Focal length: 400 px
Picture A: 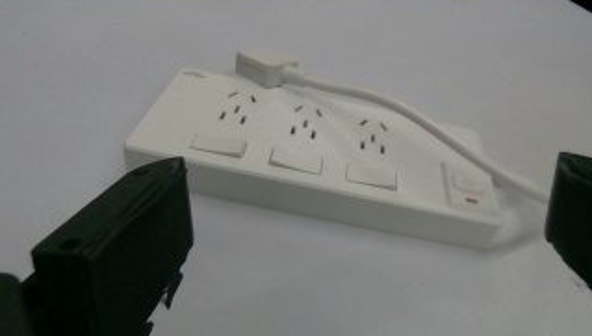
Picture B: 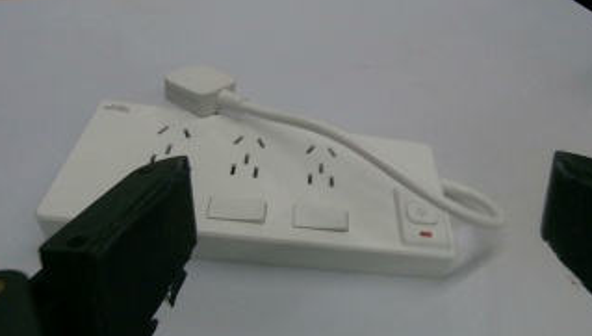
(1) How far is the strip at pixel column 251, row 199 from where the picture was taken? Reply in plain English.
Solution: Roughly 218 millimeters.
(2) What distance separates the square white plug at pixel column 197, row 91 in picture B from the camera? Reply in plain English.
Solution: 246 millimeters from the camera.
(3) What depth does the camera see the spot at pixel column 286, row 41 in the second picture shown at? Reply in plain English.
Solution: 368 millimeters.
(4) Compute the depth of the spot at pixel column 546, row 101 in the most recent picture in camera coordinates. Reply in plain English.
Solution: The camera is 369 millimeters from the spot at pixel column 546, row 101 in the most recent picture.
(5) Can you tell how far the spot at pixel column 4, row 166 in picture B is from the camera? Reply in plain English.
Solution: The camera is 243 millimeters from the spot at pixel column 4, row 166 in picture B.
